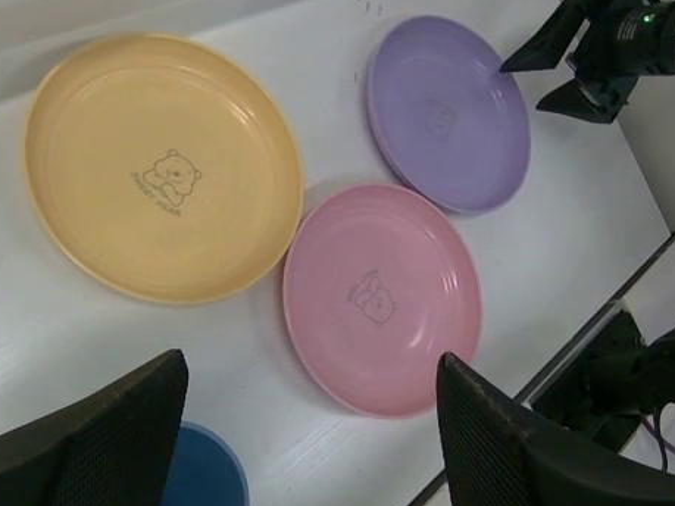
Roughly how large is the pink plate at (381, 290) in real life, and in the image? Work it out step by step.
True size ≈ 19.8 cm
Edge pixels: (383, 186), (383, 417)
Size in the image = 417 − 186 = 231 px
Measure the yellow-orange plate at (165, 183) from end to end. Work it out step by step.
True size ≈ 19.6 cm
Edge pixels: (27, 168), (300, 168)
Size in the image = 300 − 27 = 273 px
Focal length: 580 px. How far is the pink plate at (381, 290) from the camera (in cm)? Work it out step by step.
Distance = focal length × true size / size in the image = 580 × 19.8 / 231 = 49.7 cm
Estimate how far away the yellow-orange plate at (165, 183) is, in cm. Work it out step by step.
Distance = focal length × true size / size in the image = 580 × 19.6 / 273 = 41.6 cm
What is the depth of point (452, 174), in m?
0.57
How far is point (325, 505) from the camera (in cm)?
44.5
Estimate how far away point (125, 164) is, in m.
0.41
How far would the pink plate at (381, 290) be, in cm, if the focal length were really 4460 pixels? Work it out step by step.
Distance = focal length × true size / size in the image = 4460 × 19.8 / 231 = 382.3 cm
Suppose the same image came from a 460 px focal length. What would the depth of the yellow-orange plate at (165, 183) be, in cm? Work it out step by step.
Distance = focal length × true size / size in the image = 460 × 19.6 / 273 = 33.0 cm
